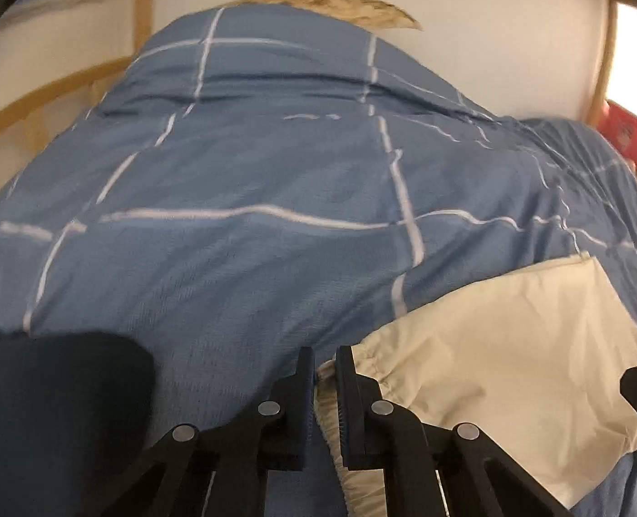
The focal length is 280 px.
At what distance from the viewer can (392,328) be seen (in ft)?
0.485

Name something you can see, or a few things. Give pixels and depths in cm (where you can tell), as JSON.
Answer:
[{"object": "dark navy garment", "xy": [55, 392]}, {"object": "pants", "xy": [509, 361], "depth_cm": 14.2}, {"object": "duvet", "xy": [259, 179], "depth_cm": 24.8}]

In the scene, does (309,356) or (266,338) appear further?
(266,338)

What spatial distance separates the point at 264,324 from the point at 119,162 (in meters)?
0.307

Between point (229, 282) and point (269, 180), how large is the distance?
112 millimetres

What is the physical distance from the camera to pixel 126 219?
0.203m

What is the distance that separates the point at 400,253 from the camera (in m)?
0.205

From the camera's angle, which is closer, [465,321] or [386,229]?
[465,321]

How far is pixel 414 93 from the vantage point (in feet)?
1.771

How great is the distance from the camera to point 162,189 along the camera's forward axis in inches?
9.30

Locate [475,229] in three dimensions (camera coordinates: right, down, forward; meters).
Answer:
(0.152, -0.031, 0.241)

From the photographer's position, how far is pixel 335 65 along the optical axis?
46.7 cm

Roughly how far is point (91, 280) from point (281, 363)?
0.165 meters

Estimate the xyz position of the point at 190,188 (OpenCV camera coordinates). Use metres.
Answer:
(-0.119, -0.067, 0.237)

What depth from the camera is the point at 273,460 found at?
0.194 ft

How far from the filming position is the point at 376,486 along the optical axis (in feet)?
0.274

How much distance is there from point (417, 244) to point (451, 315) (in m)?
0.070

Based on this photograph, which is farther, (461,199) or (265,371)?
(461,199)
